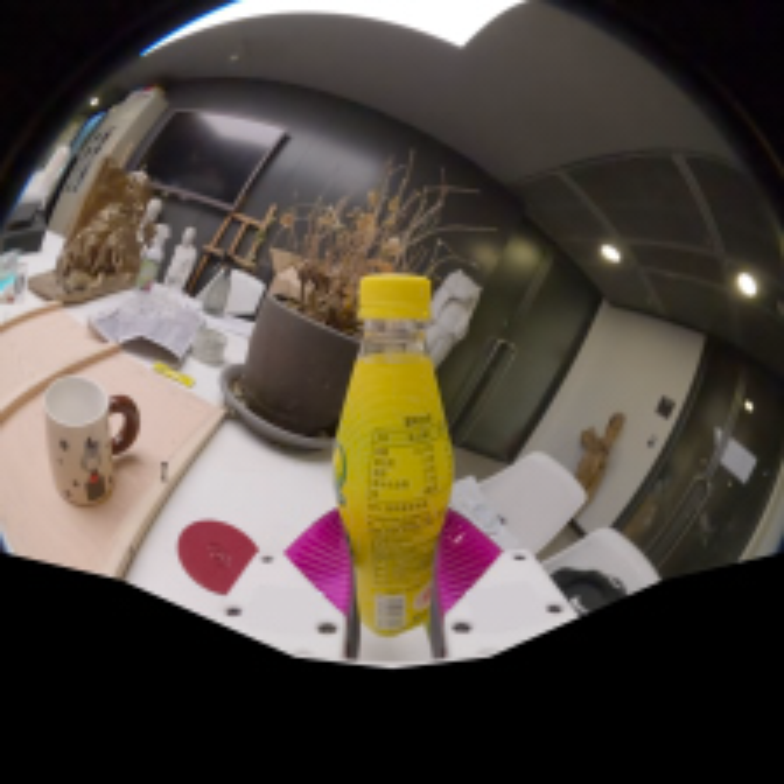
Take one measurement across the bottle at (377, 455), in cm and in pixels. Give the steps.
True span ~ 4.5 cm
Opposite edges: (333, 462), (451, 445)
Span in the image = sqrt((451 - 333)**2 + (462 - 445)**2) = 119 px
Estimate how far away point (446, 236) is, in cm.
255.2
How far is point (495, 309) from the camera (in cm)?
310.5
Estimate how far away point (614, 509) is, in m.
2.390
